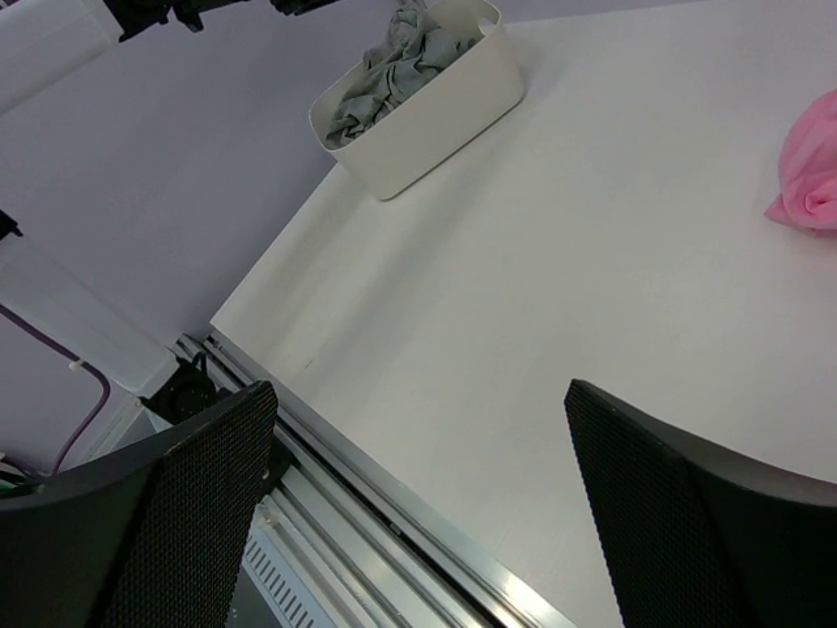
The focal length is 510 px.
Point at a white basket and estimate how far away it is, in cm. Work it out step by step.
Location: (463, 101)
Endpoints: (339, 160), (504, 32)
Apparent span = sqrt((504 - 339)**2 + (160 - 32)**2) = 209 px
Physical span ~ 26.9 cm
Depth = focal length * physical span / apparent span = 510 * 26.9 / 209 = 65.6 cm
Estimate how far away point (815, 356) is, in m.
0.376
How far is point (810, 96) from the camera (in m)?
0.494
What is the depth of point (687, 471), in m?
0.081
